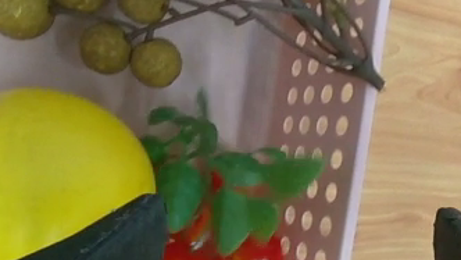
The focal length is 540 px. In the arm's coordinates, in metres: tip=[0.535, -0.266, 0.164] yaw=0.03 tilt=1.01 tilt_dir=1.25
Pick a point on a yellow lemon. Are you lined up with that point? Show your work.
Yellow lemon: pixel (28, 177)
Where the gripper would land if lowered vertically: (194, 197)
Error right in the image ≈ -0.065 m
Error up in the image ≈ 0.007 m
Image right, in the arm's axes = (cos(yaw), sin(yaw)) = (cos(0.03), sin(0.03)) = (1.000, 0.030)
Image up, in the arm's axes = (-sin(yaw), cos(yaw)) = (-0.030, 1.000)
Move = error right * image right + error up * image up = -0.065 * (1.000, 0.030) + 0.007 * (-0.030, 1.000) = (-0.065, 0.005) m
Target = tip + move = (0.535, -0.266) + (-0.065, 0.005) = (0.470, -0.261) m
Distance to move = sqrt((-0.065)^2 + 0.005^2) = 0.065 m
Lined up (within 0.02 m)? 0.065 >= 0.02, so no
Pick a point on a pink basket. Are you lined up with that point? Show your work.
Pink basket: pixel (381, 15)
Where the gripper would land if lowered vertically: (194, 197)
Error right in the image ≈ 0.067 m
Error up in the image ≈ 0.078 m
Image right, in the arm's axes = (cos(yaw), sin(yaw)) = (cos(0.03), sin(0.03)) = (1.000, 0.030)
Image up, in the arm's axes = (-sin(yaw), cos(yaw)) = (-0.030, 1.000)
Move = error right * image right + error up * image up = 0.067 * (1.000, 0.030) + 0.078 * (-0.030, 1.000) = (0.065, 0.080) m
Target = tip + move = (0.535, -0.266) + (0.065, 0.080) = (0.600, -0.186) m
Distance to move = sqrt(0.065^2 + 0.080^2) = 0.103 m
Lined up (within 0.02 m)? 0.103 >= 0.02, so no
